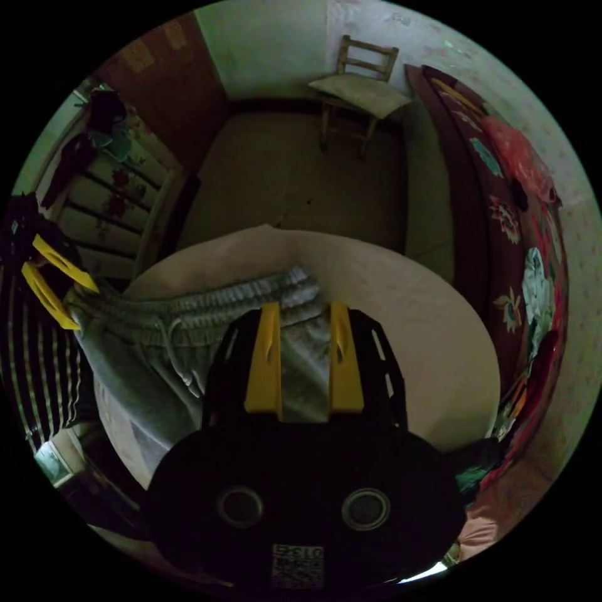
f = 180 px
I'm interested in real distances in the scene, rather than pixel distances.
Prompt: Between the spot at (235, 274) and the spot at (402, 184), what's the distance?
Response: around 153.2 cm

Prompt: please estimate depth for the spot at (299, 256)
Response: around 28.3 cm

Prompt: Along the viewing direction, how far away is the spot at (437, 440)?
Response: around 28.6 cm

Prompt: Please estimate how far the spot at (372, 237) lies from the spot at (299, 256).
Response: around 97.5 cm

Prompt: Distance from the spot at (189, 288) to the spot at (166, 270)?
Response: around 7.2 cm

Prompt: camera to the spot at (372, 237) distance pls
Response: around 105.8 cm

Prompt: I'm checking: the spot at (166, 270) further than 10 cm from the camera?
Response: yep

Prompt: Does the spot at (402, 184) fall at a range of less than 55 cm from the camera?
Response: nope

